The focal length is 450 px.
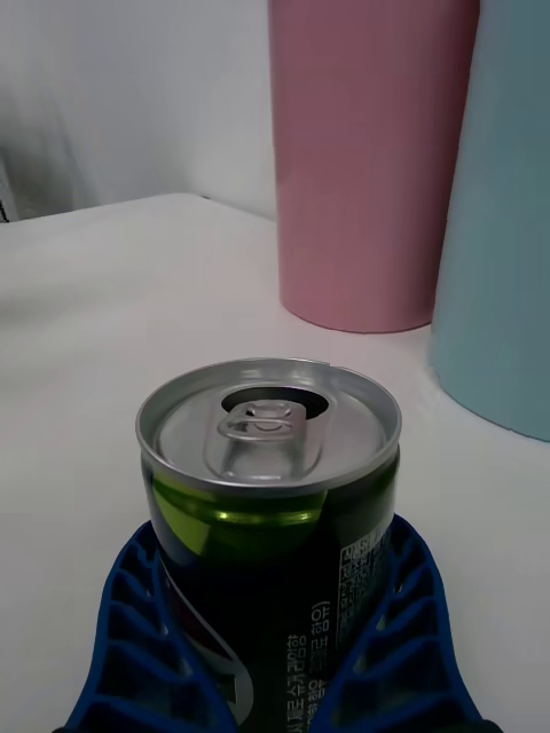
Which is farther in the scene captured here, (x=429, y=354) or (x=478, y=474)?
(x=429, y=354)

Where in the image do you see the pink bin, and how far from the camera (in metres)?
(367,162), 0.283 metres

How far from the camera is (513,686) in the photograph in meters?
0.149

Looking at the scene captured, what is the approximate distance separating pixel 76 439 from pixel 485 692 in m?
0.229

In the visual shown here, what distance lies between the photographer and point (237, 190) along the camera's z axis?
2.234 ft

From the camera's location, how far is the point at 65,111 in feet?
3.784

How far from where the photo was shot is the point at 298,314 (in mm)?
379

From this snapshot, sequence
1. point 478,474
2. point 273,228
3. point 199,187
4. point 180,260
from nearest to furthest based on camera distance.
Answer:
1. point 478,474
2. point 180,260
3. point 273,228
4. point 199,187

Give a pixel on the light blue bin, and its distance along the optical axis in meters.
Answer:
(504, 230), 0.215 meters

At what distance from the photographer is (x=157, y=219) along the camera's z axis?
2.199 ft

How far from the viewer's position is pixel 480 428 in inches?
10.13

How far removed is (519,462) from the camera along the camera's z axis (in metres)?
0.235

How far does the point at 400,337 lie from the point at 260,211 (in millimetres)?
391

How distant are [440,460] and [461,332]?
0.077 m

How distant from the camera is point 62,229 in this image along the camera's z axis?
2.112 ft

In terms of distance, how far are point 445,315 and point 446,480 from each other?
103 mm

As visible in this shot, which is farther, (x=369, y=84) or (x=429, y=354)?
(x=429, y=354)

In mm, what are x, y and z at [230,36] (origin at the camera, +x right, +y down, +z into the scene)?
(-50, -424, 564)

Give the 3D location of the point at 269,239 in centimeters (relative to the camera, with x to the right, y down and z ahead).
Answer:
(-0.1, -16.3, 56.6)

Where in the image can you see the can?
[272,504]
